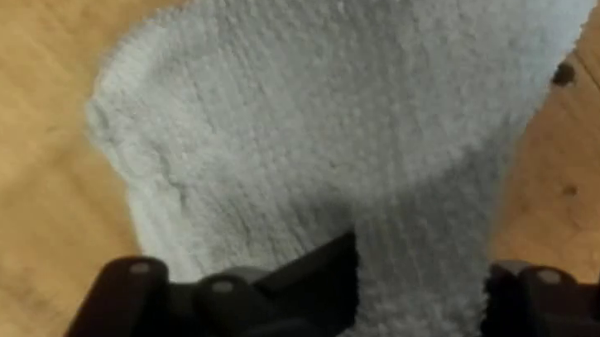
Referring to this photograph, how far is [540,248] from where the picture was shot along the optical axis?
0.27 metres

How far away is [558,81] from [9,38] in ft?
0.72

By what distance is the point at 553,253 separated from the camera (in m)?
0.27

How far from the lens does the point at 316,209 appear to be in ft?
0.55

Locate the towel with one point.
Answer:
(328, 70)

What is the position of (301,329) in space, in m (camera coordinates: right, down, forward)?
(0.000, 0.027, 0.101)

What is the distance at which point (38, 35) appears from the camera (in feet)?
0.76

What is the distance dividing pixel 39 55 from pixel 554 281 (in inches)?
7.83

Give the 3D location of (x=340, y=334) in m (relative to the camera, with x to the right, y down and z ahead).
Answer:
(0.006, 0.027, 0.099)

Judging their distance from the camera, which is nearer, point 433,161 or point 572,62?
point 433,161

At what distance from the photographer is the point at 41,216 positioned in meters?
0.25

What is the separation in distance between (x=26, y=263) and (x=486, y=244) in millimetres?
196

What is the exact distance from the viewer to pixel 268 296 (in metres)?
0.12

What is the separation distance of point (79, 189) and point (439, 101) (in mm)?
162

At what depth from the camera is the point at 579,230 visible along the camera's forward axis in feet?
0.88

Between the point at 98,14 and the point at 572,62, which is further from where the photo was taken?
the point at 572,62

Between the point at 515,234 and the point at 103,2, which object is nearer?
the point at 103,2

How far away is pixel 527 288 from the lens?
0.12m
